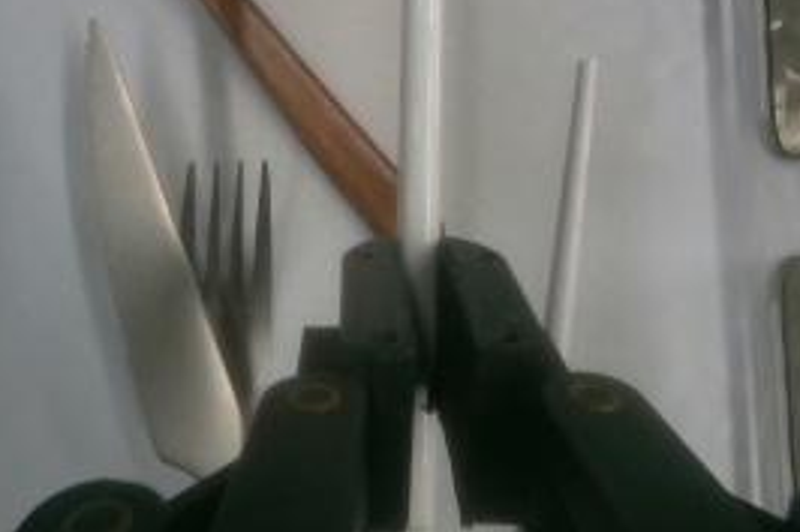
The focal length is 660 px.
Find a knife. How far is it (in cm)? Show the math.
Pixel: (184, 398)
Endpoints: (106, 263), (180, 238)
Apparent span = √((180 - 106)² + (263 - 238)²) = 78 px
Real span ≈ 1.7 cm
Depth = focal length × real span / apparent span = 660 × 1.7 / 78 = 14.4 cm
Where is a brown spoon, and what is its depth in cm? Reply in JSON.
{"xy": [353, 163], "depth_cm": 16.7}
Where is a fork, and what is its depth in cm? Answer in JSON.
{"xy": [236, 296], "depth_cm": 16.3}
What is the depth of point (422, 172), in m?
0.094
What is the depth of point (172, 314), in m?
0.148
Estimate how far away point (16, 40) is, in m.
0.151
